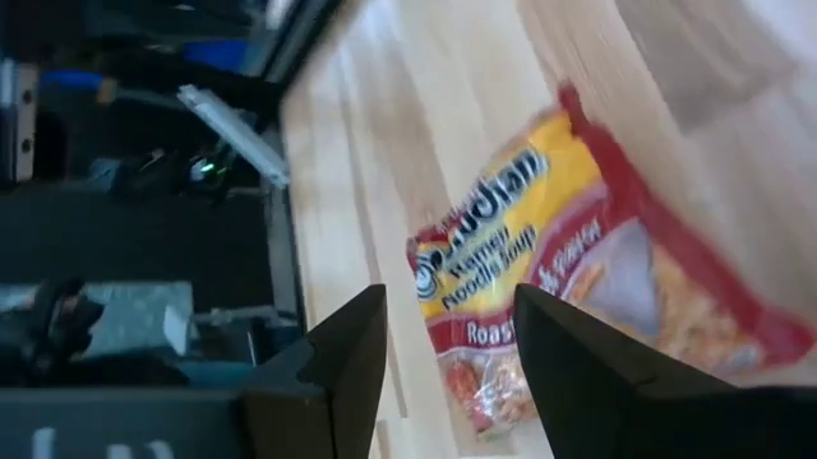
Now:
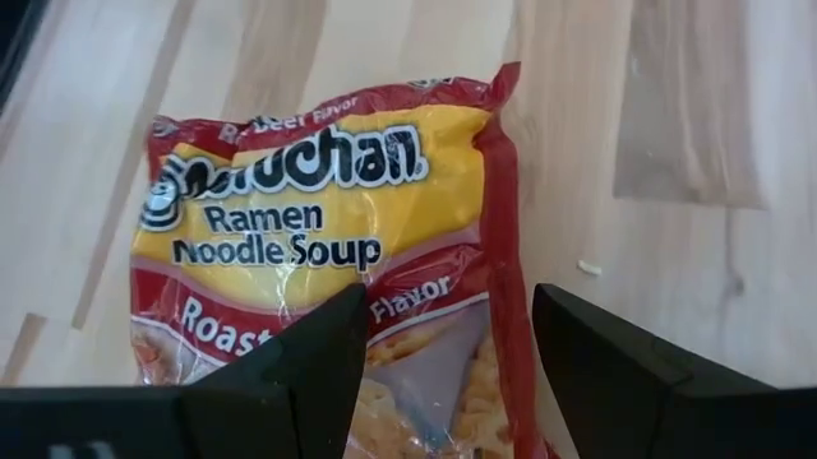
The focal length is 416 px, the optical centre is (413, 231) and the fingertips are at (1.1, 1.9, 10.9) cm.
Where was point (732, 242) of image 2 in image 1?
[802, 105]
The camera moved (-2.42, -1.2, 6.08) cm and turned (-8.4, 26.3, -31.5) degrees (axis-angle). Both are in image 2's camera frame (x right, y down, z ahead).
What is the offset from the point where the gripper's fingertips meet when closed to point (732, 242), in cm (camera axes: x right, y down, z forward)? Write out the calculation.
Same point in image 1: (802, 105)
Lens distortion: small
Corrected for the turn = (802, 105) rotated by (8.4, -26.3, 31.5) degrees = (567, 208)
Shift in x = 567 - 732 = -165 px
Pixels from centre = 567 - 413 = 154 px
Depth = (focal length * move right - pixels from centre * move ahead) / shift = (416 * (-2.42) - 154 * 6.08) / (-165) = (-1006.72 - 936.32) / (-165) = -1943.04 / (-165) = 11.8 cm
Right of the camera ≈ 9.2 cm
Down from the camera ≈ 0.3 cm
From the fingertips = (right, down, depth) - fingertips = (9.2, 0.3, 11.8) - (1.1, 1.9, 10.9) = (8.1, -1.6, 0.9) cm
Between the fingers? no
